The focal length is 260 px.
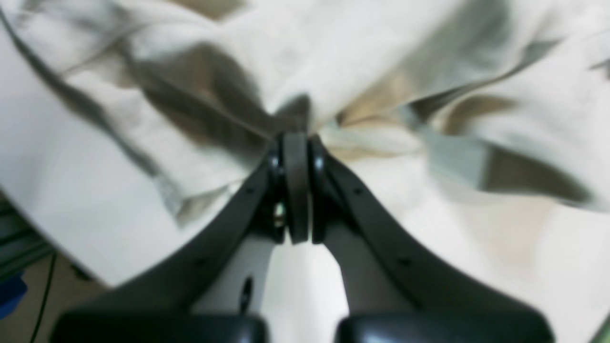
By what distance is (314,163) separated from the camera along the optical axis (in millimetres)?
98

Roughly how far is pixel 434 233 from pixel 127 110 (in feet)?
0.597

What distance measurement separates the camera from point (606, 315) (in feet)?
0.658

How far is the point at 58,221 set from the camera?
0.131 metres

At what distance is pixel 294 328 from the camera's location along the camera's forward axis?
0.158 m

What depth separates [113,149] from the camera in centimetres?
13.1

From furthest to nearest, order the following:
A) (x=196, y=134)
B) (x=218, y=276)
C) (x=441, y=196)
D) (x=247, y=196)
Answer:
(x=441, y=196) > (x=196, y=134) > (x=247, y=196) > (x=218, y=276)

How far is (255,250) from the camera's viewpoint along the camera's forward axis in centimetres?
7.7

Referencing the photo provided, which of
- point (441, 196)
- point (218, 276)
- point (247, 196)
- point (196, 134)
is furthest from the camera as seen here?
point (441, 196)

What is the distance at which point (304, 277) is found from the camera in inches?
6.02

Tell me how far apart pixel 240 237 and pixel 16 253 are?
0.302 metres

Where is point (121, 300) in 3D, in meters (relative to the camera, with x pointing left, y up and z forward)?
(0.034, -0.023, 0.047)

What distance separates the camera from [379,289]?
6.0 centimetres

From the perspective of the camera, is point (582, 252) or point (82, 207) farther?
point (582, 252)

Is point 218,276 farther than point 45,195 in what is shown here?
No

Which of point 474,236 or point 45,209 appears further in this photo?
point 474,236

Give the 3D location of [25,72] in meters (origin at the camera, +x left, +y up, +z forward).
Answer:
(0.133, 0.047, 0.121)

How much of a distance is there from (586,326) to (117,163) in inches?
13.60

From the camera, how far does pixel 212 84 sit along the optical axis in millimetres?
114

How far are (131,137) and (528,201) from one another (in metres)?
0.239

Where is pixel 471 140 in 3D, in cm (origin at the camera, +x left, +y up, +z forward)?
(-9.6, 1.8, 15.1)

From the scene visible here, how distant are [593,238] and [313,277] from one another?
21.0cm

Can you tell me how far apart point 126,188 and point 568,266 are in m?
0.295
